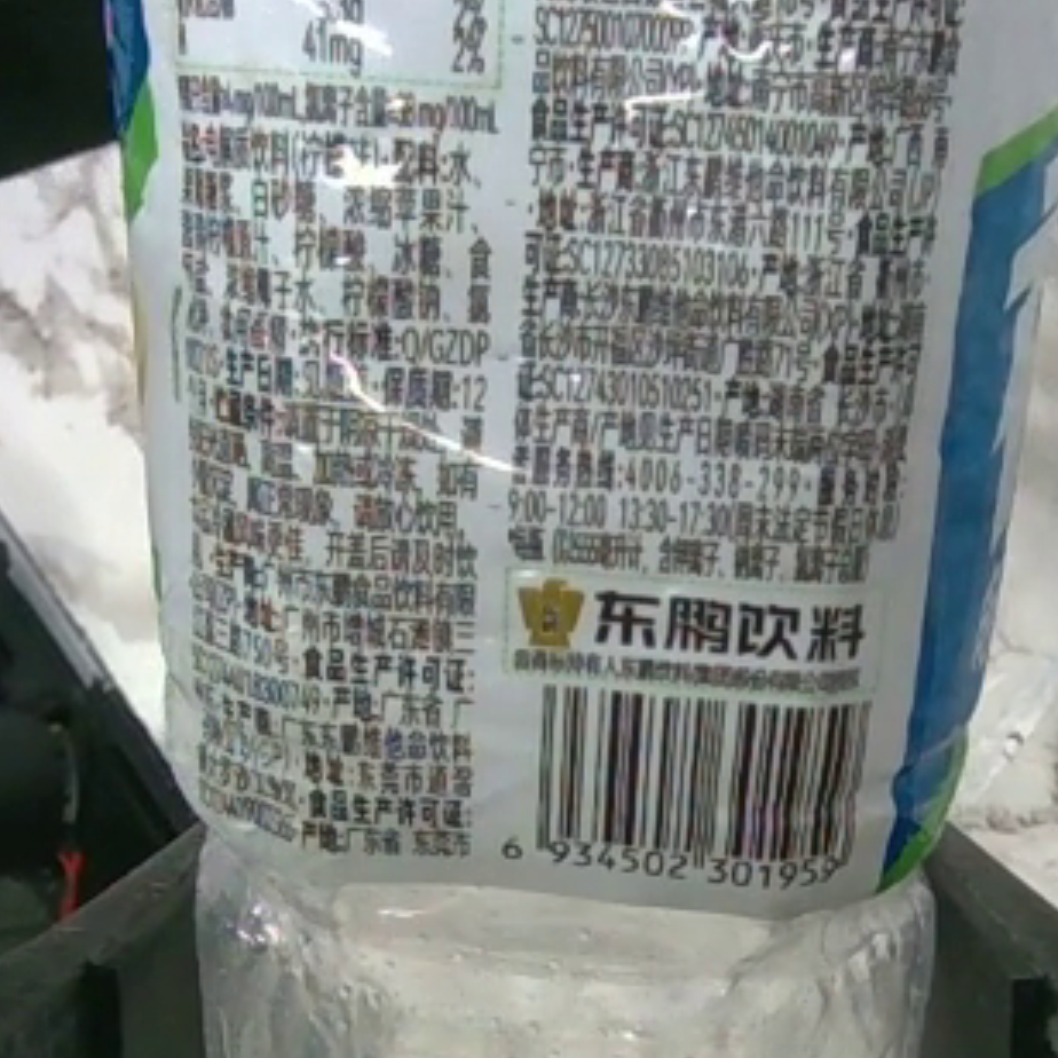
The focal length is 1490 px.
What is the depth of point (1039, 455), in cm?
31.5
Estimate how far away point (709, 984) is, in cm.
10.4
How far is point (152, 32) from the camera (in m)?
0.09
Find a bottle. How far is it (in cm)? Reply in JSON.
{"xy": [592, 101], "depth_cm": 8.3}
